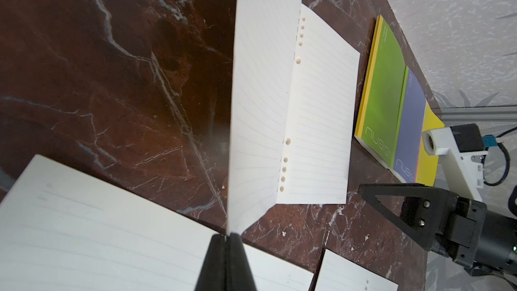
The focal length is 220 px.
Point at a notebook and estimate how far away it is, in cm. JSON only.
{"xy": [78, 248], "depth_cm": 12.9}
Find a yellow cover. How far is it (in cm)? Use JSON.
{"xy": [427, 167], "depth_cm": 54.4}
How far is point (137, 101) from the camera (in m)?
0.15
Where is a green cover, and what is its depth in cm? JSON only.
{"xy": [381, 122], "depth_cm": 37.5}
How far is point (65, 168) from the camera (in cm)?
12.6
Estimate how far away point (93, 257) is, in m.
0.13
